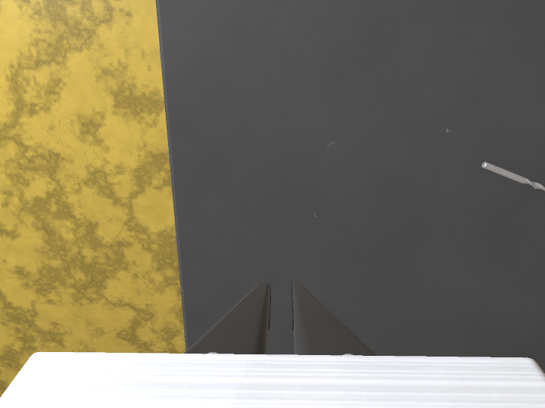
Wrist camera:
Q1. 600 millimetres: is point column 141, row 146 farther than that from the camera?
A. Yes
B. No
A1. A.

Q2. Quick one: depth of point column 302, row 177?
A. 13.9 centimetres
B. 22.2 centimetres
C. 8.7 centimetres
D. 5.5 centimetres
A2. B.

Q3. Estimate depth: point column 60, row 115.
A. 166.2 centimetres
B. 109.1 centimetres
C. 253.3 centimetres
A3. B.

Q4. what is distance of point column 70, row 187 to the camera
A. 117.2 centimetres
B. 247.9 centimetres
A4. A.

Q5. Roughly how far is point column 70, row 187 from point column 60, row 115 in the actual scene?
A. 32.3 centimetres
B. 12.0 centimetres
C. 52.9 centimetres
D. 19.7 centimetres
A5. D.

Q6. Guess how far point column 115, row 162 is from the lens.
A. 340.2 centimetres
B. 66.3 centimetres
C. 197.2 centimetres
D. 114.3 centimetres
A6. D.

